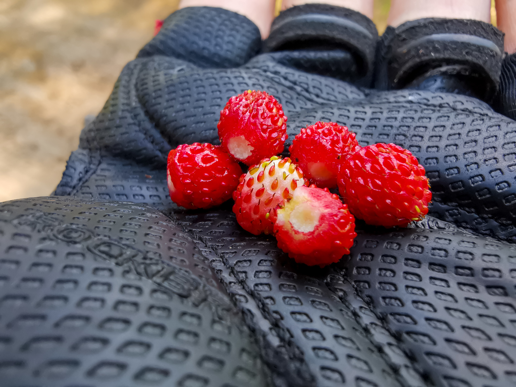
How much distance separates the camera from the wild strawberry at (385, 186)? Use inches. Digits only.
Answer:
2.5
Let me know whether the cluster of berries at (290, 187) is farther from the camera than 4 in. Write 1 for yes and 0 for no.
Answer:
0
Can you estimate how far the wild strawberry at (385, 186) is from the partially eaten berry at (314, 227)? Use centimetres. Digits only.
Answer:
1.3
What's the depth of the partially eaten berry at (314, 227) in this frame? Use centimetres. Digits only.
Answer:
5.9
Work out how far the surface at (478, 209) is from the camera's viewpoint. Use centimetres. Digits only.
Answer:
7.1
